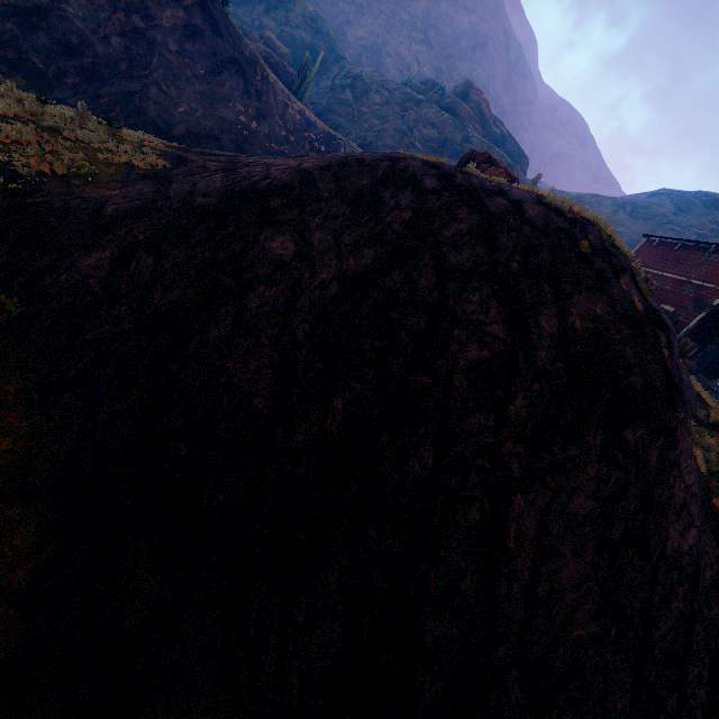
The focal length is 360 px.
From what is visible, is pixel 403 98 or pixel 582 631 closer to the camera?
pixel 582 631

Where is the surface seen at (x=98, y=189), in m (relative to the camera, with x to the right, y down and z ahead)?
(-6.29, -4.10, 8.66)

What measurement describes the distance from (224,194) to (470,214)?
6150 mm

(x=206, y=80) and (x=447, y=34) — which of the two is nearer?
(x=206, y=80)

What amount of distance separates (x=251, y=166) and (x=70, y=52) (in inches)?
606

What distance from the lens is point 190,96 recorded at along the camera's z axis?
2133cm

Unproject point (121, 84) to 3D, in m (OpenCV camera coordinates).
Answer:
(-12.48, -14.42, 18.88)

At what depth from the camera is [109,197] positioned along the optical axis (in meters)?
8.41

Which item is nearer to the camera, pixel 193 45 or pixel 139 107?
pixel 139 107

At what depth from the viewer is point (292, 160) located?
12172 millimetres

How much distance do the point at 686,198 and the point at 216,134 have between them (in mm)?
70953

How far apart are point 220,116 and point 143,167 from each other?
1617 centimetres

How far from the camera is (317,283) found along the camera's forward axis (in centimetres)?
746

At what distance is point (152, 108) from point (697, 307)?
30.5 meters

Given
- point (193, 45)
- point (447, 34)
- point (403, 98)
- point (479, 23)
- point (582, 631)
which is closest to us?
point (582, 631)

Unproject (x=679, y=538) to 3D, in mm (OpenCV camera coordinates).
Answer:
(5088, 2852, 5723)

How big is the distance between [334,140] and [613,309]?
114 feet

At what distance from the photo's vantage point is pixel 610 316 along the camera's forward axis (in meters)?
6.57

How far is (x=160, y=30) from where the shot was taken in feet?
67.1

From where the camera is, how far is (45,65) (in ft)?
56.1

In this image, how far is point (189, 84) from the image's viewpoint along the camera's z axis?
21438mm

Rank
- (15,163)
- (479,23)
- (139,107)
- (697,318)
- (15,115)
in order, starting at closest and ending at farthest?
1. (15,163)
2. (15,115)
3. (697,318)
4. (139,107)
5. (479,23)

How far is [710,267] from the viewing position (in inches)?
741
